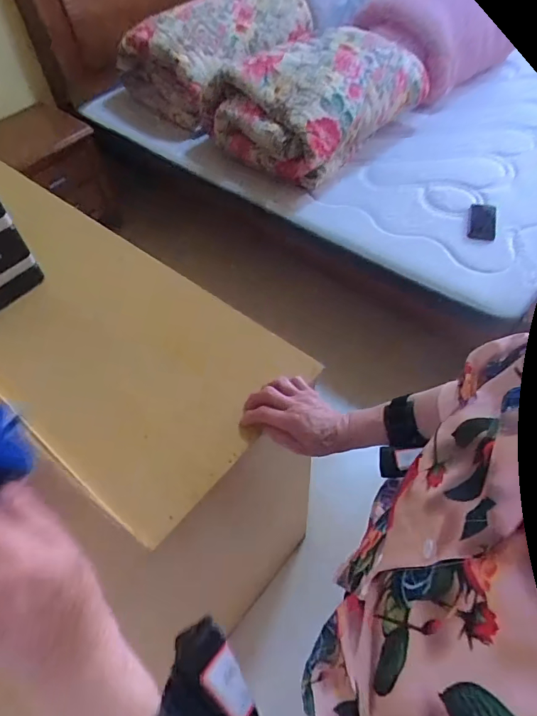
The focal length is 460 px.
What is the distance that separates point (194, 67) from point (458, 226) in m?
0.968

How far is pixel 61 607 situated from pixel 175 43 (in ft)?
5.351

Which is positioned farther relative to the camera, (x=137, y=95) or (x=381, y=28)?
(x=137, y=95)

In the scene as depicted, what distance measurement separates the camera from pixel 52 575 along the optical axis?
0.233 meters

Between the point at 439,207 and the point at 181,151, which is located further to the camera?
the point at 181,151

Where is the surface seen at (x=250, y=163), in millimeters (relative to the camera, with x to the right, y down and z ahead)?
(-56, -600, 1400)

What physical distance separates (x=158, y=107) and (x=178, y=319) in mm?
1206

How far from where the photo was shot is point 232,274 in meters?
1.336

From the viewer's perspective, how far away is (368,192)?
1.364m

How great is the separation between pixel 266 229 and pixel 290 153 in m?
0.227

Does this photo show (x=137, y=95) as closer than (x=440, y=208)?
No

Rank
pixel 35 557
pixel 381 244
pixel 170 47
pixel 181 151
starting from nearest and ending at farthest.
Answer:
pixel 35 557, pixel 381 244, pixel 170 47, pixel 181 151

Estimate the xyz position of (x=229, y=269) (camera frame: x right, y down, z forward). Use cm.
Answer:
(-11.3, -25.8, 132.9)

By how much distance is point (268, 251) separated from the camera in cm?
141.3

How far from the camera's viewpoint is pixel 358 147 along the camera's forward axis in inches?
57.04

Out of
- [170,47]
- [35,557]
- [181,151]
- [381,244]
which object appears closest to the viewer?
[35,557]

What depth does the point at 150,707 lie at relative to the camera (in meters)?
0.257

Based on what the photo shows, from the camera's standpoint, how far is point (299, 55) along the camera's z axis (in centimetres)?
126.6

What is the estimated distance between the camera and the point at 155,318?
0.802m

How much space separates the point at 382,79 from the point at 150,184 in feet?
2.716

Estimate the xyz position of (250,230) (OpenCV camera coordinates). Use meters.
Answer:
(-0.058, -0.406, 1.451)

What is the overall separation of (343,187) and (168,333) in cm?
82.9

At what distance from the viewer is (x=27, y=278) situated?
29.70 inches
